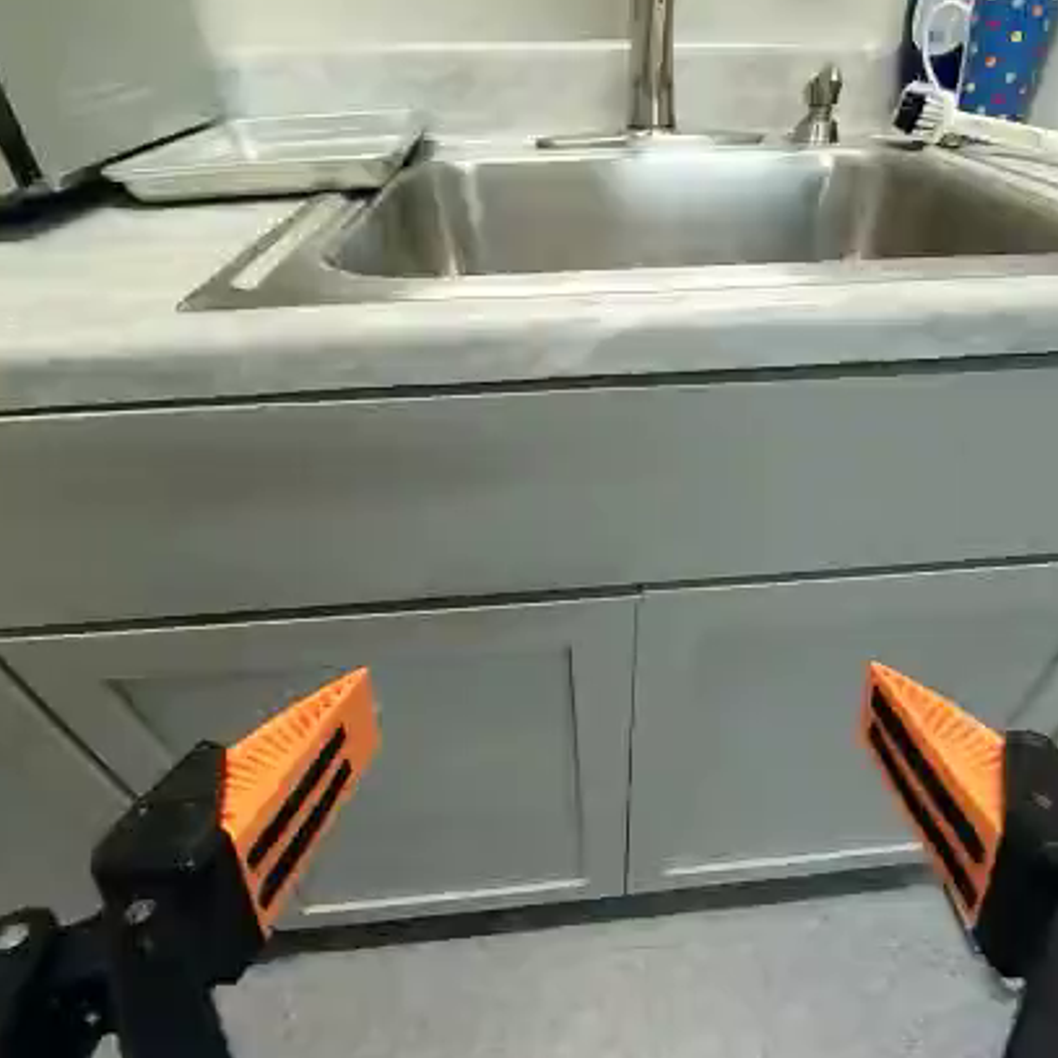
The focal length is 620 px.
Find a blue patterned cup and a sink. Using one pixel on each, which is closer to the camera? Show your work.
Blue patterned cup: at (1012, 48), depth ≈ 61.8 cm
Sink: at (695, 211), depth ≈ 70.8 cm
Depths: 61.8 < 70.8
Answer: blue patterned cup
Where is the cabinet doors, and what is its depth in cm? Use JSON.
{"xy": [461, 768], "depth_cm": 58.5}
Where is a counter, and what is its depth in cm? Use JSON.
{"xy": [19, 334], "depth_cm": 30.9}
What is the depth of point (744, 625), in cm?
49.0
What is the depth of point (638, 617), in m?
0.471
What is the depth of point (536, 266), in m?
0.719
